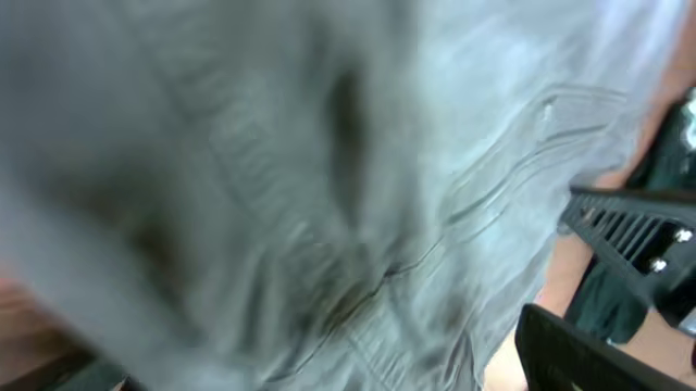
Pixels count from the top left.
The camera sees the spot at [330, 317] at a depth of 14.0 cm.
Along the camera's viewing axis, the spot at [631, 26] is 24.3 cm out.
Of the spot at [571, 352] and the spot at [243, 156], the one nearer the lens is the spot at [571, 352].
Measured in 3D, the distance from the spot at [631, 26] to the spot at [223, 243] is 30.3 cm.
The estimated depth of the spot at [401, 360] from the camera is 19.2 cm.
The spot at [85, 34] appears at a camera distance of 6.5 cm.
